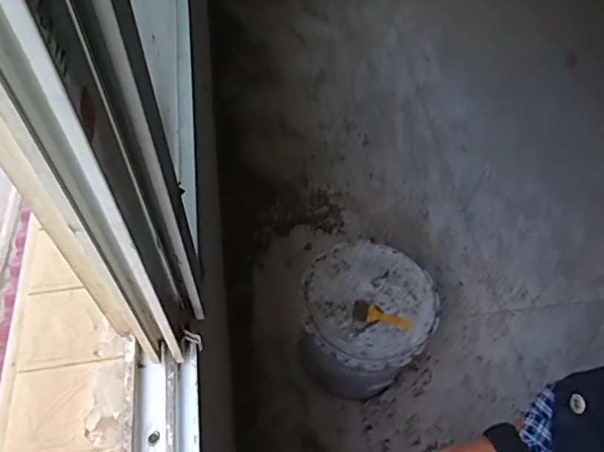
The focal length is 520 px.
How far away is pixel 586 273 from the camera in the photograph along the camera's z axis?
1.52 m

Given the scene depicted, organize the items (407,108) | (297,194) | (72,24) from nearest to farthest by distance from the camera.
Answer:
1. (72,24)
2. (297,194)
3. (407,108)

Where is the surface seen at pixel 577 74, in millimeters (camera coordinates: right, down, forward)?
(1016, -558, 1906)

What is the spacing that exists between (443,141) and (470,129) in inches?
4.41

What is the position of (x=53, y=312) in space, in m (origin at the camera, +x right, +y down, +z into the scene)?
(-0.307, 0.107, 0.637)

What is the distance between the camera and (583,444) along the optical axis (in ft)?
1.19

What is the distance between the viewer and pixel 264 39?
201.0 centimetres

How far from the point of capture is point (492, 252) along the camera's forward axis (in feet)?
5.08

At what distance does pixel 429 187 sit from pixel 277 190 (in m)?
0.49

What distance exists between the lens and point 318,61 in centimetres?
196.8

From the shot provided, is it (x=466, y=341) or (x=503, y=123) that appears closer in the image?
(x=466, y=341)

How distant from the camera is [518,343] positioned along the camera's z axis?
4.660 feet

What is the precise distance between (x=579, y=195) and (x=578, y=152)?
463mm

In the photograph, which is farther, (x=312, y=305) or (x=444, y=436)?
(x=444, y=436)

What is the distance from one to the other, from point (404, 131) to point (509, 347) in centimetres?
80.1

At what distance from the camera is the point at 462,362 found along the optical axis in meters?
1.38

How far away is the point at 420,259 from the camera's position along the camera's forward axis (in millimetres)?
1542

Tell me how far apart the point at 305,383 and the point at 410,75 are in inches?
47.15

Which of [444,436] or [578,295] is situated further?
[578,295]

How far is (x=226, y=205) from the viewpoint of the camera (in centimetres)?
152.9

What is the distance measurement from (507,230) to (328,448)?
85.0cm

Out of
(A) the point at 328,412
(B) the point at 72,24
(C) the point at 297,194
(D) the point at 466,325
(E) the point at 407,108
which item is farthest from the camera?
(E) the point at 407,108

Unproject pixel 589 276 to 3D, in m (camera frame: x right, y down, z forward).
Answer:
(0.856, 0.149, 1.538)
